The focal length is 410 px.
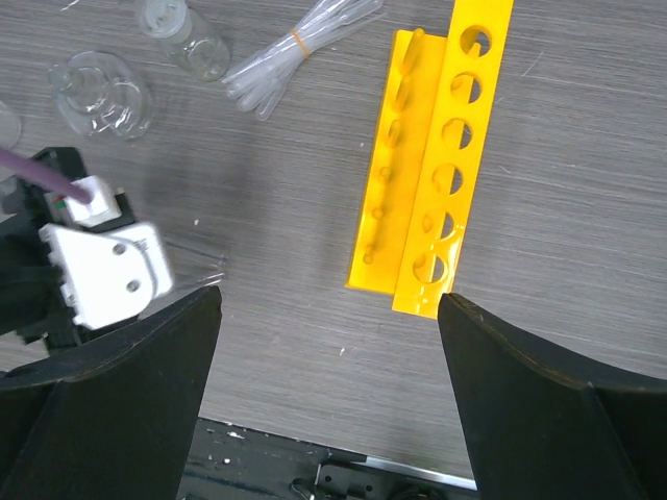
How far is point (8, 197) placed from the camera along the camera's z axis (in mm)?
277

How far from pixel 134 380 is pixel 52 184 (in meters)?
0.122

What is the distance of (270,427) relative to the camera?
39.9 cm

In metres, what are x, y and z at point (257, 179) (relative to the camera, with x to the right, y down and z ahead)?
(-0.072, -0.066, 0.384)

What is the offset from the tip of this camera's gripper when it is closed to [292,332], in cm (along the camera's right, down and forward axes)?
(-3.8, 6.2, 24.2)

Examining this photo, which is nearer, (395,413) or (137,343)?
(137,343)

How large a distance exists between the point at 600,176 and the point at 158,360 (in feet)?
1.294

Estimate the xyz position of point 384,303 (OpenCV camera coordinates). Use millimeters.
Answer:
(46, 51, 383)

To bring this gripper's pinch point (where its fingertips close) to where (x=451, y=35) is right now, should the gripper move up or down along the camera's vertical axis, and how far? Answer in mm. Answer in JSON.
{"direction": "up", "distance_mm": 164}

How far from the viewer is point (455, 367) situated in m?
0.126

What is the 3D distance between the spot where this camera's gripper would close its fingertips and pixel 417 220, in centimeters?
15.5

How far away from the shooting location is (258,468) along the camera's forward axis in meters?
0.402

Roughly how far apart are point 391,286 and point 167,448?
27.8cm

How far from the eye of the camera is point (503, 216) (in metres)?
0.369

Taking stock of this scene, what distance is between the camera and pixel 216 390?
400 millimetres

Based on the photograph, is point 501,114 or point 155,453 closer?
point 155,453

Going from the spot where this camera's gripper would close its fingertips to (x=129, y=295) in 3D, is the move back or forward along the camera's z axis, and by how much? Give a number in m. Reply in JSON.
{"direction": "forward", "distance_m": 0.057}

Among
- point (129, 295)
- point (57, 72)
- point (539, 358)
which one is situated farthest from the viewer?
point (57, 72)

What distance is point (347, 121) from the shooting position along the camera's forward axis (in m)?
0.374

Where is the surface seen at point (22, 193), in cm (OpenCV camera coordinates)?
(-19.7, -3.6, 25.5)

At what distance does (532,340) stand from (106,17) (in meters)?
0.461

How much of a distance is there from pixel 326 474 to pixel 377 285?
0.635ft

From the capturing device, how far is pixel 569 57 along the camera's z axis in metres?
0.356

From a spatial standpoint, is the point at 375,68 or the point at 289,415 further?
the point at 289,415

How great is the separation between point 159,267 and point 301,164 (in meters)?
0.198

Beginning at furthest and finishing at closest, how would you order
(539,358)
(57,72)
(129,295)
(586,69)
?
1. (586,69)
2. (57,72)
3. (129,295)
4. (539,358)

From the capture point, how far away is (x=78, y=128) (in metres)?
0.346
